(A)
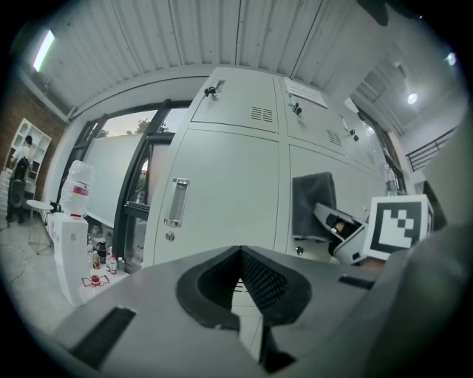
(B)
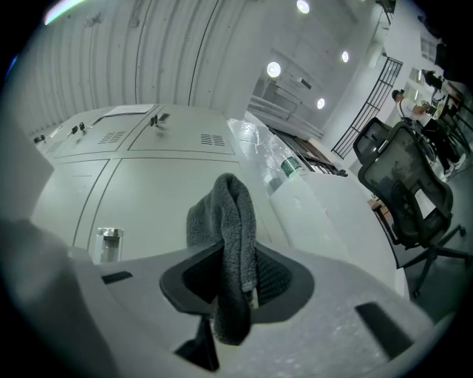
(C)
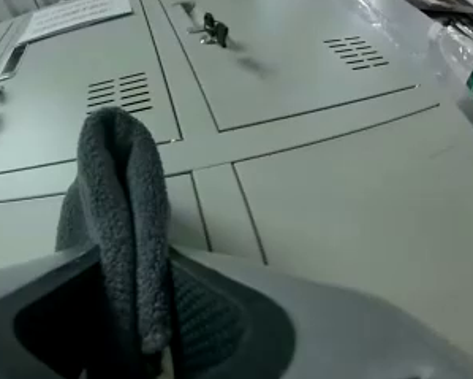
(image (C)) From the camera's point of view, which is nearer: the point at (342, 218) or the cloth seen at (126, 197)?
the cloth seen at (126, 197)

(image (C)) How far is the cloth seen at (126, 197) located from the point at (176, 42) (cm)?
approximately 24.3 cm

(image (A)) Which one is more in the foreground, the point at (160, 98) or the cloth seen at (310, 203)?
the cloth seen at (310, 203)

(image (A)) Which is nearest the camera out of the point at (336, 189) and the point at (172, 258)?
the point at (172, 258)

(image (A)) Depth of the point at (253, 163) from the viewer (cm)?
approximately 26.3 cm

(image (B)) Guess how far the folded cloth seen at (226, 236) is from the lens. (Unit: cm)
approximately 9.4 cm

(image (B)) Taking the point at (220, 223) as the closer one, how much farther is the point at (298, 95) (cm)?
approximately 326.1 cm

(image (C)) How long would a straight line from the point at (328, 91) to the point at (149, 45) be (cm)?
approximately 21.1 cm

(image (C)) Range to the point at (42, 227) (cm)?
approximately 13.8 cm

